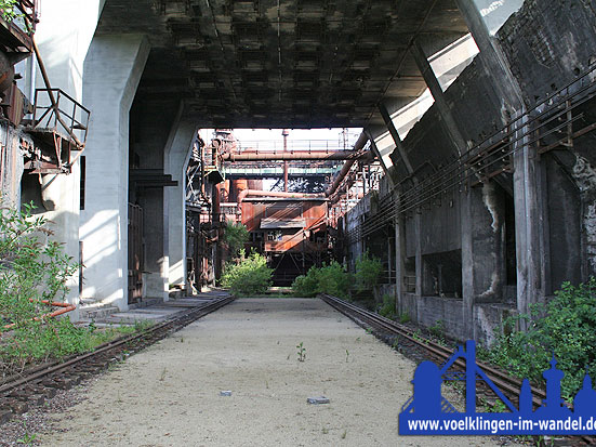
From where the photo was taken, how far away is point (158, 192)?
1072 inches

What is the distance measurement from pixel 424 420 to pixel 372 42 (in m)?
17.2

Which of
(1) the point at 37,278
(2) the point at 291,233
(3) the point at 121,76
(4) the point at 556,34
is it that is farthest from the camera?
(2) the point at 291,233

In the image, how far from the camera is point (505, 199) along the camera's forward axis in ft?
49.4

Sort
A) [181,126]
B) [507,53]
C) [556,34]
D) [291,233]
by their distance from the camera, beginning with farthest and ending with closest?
[291,233]
[181,126]
[507,53]
[556,34]

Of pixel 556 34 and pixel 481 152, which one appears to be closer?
pixel 556 34

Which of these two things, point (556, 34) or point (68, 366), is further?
point (556, 34)

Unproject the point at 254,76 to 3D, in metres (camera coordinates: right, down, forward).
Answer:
(-1.64, -5.56, 23.36)

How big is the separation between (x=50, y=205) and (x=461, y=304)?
10226mm

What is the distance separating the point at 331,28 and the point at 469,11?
6495 mm

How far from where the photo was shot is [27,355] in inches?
299

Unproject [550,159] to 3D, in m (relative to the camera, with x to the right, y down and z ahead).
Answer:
(4.52, -1.14, 11.20)

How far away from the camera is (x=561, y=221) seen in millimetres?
11138

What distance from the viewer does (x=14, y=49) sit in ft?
35.7

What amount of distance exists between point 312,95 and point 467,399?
73.3ft

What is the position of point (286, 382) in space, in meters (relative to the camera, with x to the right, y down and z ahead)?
(-0.15, 1.99, 7.73)

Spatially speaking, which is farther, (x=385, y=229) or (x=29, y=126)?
(x=385, y=229)

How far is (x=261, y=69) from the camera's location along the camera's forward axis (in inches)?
890

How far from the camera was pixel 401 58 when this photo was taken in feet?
71.4

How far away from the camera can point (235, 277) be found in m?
35.7

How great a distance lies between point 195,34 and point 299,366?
1328 cm

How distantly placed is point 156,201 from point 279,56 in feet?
30.8

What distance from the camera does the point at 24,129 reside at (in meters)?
12.1
